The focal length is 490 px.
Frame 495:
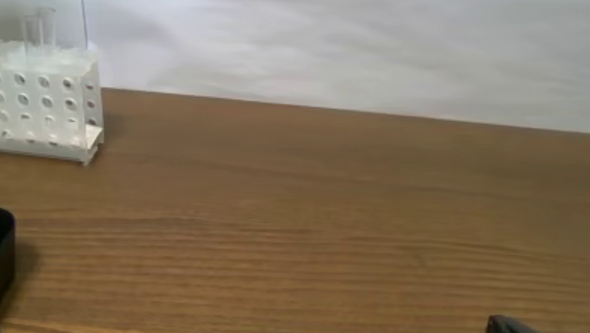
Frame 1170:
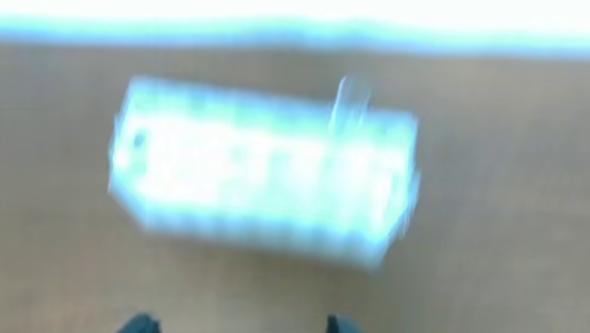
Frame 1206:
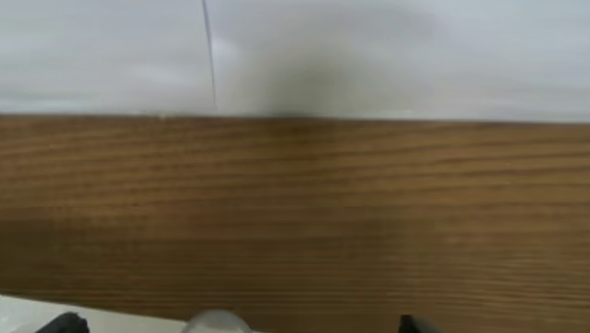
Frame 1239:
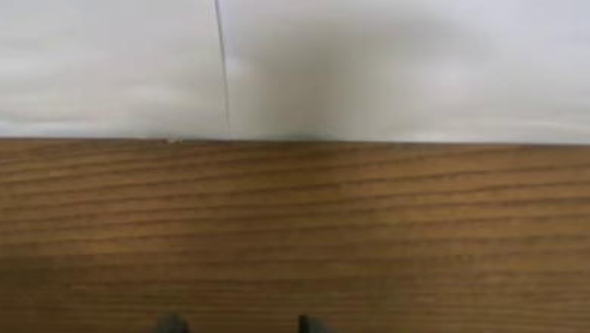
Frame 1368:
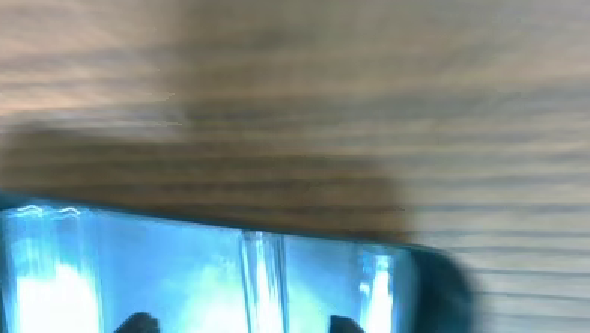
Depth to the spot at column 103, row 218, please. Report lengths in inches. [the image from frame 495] The camera is 15.2 in from the spot at column 103, row 218.
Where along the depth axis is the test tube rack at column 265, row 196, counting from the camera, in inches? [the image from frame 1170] About 11.7 in.
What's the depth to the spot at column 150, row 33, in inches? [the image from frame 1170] About 17.5 in from the camera.
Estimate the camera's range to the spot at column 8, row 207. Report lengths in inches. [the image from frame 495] Roughly 14.9 in from the viewpoint.
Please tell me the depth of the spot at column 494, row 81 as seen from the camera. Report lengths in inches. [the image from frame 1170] Close to 16.9 in.
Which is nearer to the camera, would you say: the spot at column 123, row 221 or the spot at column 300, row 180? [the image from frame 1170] the spot at column 300, row 180
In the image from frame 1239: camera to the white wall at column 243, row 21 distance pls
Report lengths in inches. Close to 8.4 in.
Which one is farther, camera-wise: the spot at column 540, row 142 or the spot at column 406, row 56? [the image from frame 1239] The spot at column 540, row 142 sits farther back.
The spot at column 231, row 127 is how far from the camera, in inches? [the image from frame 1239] I'd estimate 10.4 in.
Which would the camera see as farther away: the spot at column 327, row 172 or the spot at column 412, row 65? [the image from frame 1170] The spot at column 412, row 65, by depth.
